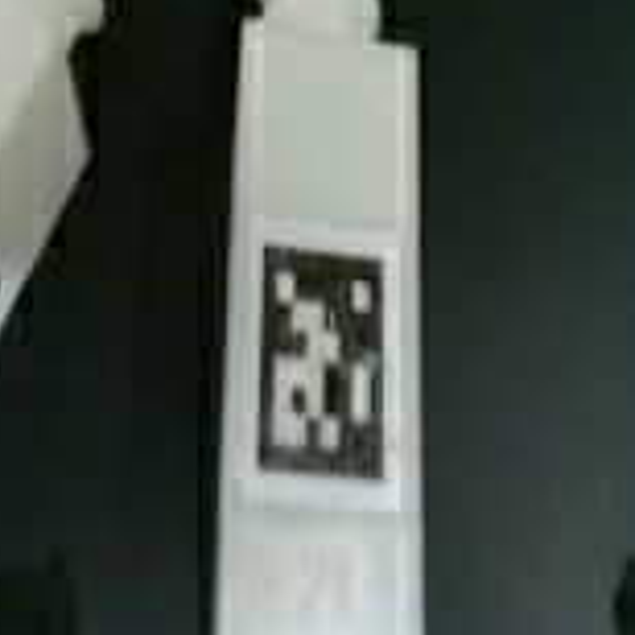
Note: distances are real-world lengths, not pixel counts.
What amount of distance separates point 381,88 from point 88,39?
0.207ft

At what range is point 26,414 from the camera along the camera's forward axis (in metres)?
0.120

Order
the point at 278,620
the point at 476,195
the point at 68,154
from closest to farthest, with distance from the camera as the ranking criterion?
the point at 278,620, the point at 68,154, the point at 476,195

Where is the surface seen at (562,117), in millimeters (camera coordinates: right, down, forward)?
(56, -26, 150)

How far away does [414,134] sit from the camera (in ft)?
0.357

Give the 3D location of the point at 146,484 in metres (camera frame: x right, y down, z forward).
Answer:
(-0.032, 0.018, 0.123)

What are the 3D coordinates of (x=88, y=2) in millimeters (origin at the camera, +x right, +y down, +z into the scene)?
(-41, -32, 116)

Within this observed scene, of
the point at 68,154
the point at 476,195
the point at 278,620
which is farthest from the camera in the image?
the point at 476,195

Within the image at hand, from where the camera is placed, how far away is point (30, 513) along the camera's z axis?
4.65 inches

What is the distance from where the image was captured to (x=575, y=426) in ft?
0.459

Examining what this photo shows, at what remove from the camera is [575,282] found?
0.474 ft

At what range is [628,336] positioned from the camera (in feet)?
0.476

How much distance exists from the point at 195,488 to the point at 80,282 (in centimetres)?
3.2

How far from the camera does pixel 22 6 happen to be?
0.100 m

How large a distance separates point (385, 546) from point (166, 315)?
0.174ft

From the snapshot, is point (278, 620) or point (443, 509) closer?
point (278, 620)

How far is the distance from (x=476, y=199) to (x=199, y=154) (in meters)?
0.060

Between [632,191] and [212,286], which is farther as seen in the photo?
[632,191]

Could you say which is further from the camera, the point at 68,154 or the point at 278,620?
the point at 68,154

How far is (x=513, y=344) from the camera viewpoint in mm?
140

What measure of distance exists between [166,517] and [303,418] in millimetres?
37

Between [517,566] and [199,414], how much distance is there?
0.066m

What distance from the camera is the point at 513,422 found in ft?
0.451
